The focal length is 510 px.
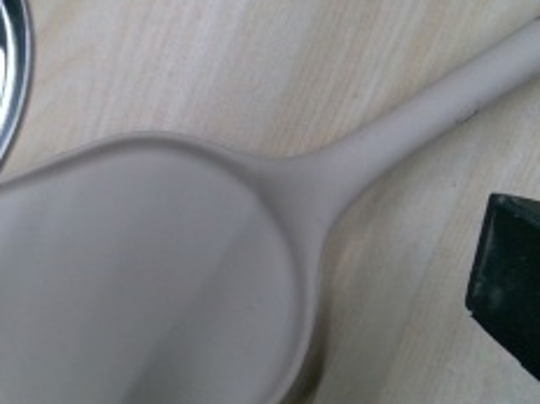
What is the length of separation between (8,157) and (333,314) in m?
0.125

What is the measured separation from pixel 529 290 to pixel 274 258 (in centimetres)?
8.1

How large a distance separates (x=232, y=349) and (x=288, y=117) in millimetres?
74

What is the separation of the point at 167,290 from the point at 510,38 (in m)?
0.124

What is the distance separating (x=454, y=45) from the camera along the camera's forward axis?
6.34 inches

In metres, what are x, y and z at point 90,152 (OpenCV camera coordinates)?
(-0.062, -0.017, 0.169)

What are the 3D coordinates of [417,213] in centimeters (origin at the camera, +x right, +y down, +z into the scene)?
(4.2, 0.3, 15.5)

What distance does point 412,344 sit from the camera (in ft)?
0.492

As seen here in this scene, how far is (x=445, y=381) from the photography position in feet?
0.485

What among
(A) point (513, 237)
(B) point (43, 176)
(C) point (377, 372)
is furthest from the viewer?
(B) point (43, 176)

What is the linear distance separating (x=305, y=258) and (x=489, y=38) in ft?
0.274

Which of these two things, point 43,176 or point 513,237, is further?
point 43,176

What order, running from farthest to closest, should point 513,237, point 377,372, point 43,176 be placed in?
1. point 43,176
2. point 377,372
3. point 513,237

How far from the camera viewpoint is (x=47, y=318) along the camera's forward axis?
16.3 cm

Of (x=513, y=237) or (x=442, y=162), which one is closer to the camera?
(x=513, y=237)

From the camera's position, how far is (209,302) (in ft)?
0.517

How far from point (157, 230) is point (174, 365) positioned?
4.3 centimetres

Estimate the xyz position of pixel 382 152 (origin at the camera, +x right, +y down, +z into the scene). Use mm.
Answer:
(32, -14, 158)

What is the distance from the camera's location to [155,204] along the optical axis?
0.538 feet

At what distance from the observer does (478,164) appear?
155 mm

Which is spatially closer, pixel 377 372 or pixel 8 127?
pixel 377 372

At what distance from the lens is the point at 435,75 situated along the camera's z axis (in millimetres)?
161

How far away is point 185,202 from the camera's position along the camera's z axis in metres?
0.163
